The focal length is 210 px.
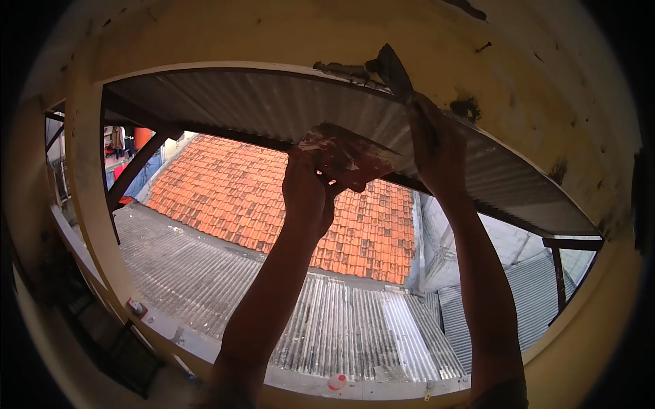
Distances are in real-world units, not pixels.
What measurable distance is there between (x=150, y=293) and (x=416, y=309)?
427.6 centimetres

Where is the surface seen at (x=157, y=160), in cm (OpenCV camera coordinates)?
(-590.9, -148.5, 554.9)

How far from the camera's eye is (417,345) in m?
2.281

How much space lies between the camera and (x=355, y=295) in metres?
3.307

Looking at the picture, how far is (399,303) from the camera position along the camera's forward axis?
3327 millimetres

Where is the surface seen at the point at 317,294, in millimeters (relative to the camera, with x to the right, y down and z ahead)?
(-148, 1485, 3167)

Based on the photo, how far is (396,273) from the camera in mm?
4130

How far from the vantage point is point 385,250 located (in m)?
4.482

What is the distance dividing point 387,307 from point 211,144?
6.646m

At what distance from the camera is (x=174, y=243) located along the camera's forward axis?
10.438ft

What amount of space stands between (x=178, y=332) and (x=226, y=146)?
19.861 ft

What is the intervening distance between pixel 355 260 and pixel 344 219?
1.013 m

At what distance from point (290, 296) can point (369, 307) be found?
10.927 feet

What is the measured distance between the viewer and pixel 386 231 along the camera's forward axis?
4.755 metres

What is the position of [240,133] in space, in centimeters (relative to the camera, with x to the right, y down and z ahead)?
(-56.5, -45.0, 125.1)

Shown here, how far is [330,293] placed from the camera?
3308mm

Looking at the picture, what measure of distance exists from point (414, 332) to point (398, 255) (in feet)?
6.707

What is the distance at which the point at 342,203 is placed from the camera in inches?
197.20
